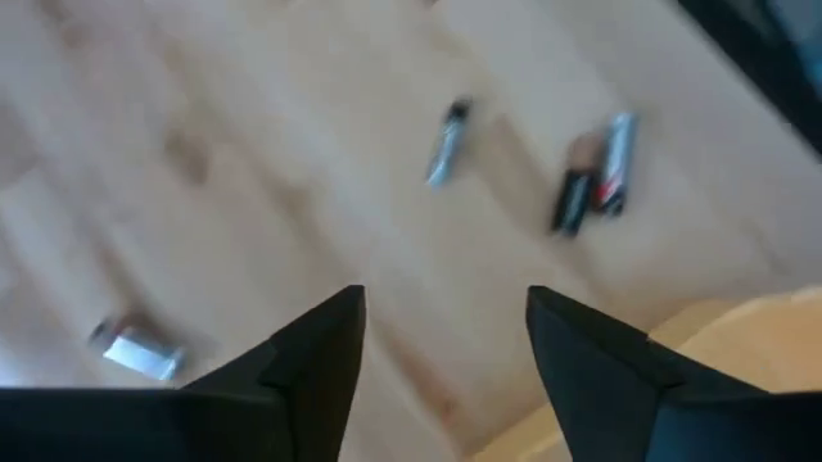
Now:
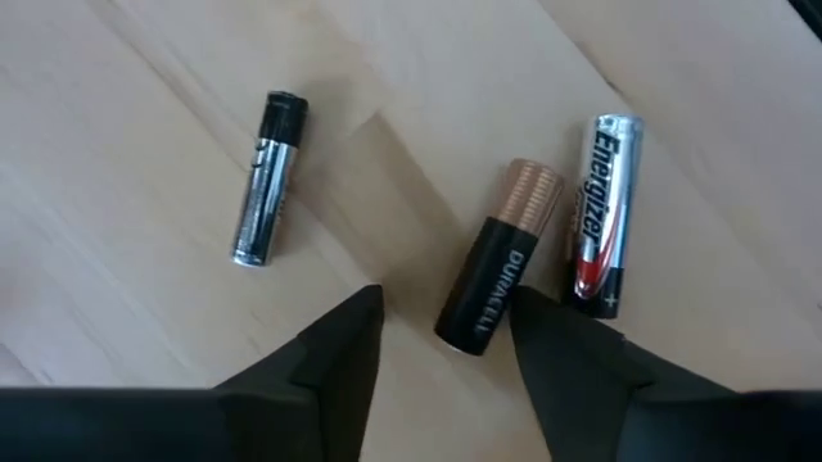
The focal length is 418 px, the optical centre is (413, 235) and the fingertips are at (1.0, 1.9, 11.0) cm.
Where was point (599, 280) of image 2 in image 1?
[611, 191]
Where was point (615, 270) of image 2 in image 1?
[621, 185]
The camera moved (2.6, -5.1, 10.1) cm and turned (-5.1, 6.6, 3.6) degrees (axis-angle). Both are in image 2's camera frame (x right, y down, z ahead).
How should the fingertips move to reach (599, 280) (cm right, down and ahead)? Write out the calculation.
In image 1: (611, 191)
Lens distortion: small
Corrected for the turn = (611, 191) rotated by (5.1, -6.6, -3.6) degrees = (553, 145)
Disparity in y = 145 - 280 = -135 px
Pixels from centre = 145 - 235 = -90 px
Depth = (focal length · move down - pixels from centre · move ahead) / disparity = (418 · (-5.1) - (-90) · 10.1) / (-135) = (-2131.8 - (-909)) / (-135) = -1222.8 / (-135) = 9.1 cm
Right of the camera = (x - centre x) · depth / focal length = (599 - 413) · 9.1 / 418 = 4.0 cm
Down from the camera = (y - centre y) · depth / focal length = (280 - 235) · 9.1 / 418 = 1.0 cm
Offset = (right, down, depth) - fingertips = (4.0, 1.0, 9.1) - (1.0, 1.9, 11.0) = (3.0, -0.9, -1.9) cm
Would closing now pinch that exact spot? maybe
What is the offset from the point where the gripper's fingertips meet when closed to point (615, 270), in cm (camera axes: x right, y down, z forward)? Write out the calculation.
In image 1: (621, 185)
Lens distortion: small
Corrected for the turn = (621, 185) rotated by (5.1, -6.6, -3.6) degrees = (562, 139)
Disparity in y = 139 - 270 = -131 px
Pixels from centre = 139 - 235 = -96 px
Depth = (focal length · move down - pixels from centre · move ahead) / disparity = (418 · (-5.1) - (-96) · 10.1) / (-131) = (-2131.8 - (-969.6)) / (-131) = -1162.2 / (-131) = 8.9 cm
Right of the camera = (x - centre x) · depth / focal length = (615 - 413) · 8.9 / 418 = 4.3 cm
Down from the camera = (y - centre y) · depth / focal length = (270 - 235) · 8.9 / 418 = 0.7 cm
Offset = (right, down, depth) - fingertips = (4.3, 0.7, 8.9) - (1.0, 1.9, 11.0) = (3.3, -1.2, -2.1) cm
Would closing now pinch that exact spot? maybe
